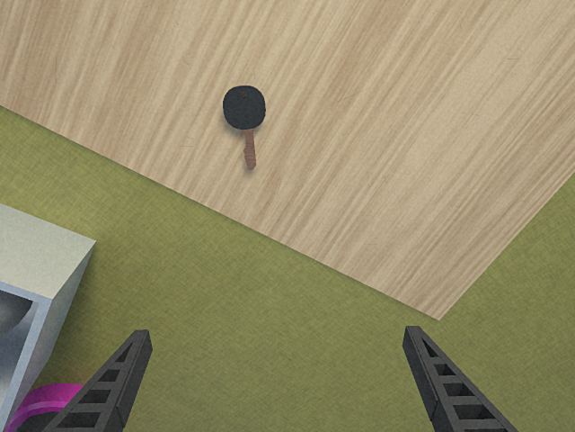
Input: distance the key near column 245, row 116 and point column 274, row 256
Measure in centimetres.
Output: 10.7cm.
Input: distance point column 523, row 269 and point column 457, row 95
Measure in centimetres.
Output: 16.0cm.
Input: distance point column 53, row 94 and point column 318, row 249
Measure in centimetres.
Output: 20.0cm.
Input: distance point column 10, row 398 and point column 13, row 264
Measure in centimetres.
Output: 9.1cm.
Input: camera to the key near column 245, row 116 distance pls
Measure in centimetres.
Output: 24.7cm.
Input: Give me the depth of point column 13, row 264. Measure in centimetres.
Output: 22.6cm.
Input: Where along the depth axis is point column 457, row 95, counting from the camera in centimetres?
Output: 25.5cm.
